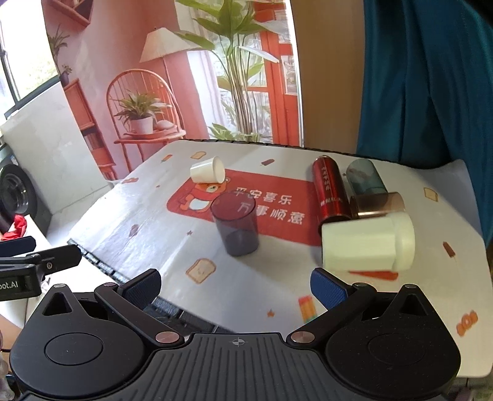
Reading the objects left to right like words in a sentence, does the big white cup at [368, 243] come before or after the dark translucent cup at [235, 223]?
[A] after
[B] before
A
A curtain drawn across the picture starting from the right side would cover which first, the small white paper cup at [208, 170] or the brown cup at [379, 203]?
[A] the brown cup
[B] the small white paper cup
A
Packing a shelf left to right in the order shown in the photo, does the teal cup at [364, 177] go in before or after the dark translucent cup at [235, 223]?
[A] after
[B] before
A
